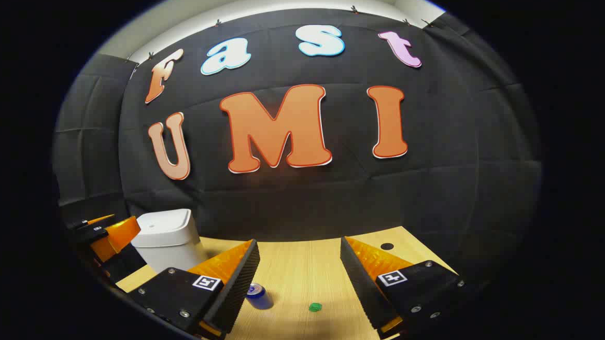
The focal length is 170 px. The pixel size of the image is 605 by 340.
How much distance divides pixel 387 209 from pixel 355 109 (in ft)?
1.568

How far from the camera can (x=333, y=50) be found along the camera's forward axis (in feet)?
1.639

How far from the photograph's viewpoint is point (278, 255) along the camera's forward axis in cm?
58.9

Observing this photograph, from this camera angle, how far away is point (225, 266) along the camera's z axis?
89 millimetres

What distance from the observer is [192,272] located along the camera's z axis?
0.212ft

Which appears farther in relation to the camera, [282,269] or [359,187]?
[359,187]

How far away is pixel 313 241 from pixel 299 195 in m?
0.264

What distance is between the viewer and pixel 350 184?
24.11 inches

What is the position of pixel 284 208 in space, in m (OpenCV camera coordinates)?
(-0.068, 0.171, 0.632)

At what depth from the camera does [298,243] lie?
2.216 ft

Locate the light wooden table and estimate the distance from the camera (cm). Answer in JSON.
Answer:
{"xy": [297, 262], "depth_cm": 52.9}

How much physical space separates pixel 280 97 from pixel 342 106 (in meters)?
0.226

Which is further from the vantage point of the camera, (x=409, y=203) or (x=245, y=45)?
(x=409, y=203)

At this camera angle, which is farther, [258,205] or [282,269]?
[258,205]

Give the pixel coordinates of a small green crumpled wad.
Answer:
(315, 307)

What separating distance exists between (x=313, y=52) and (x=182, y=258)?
36.16 inches

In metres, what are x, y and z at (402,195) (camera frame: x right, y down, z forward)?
(0.432, 0.123, 0.622)

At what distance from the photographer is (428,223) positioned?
0.653 m

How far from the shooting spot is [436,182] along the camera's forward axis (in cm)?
61.2
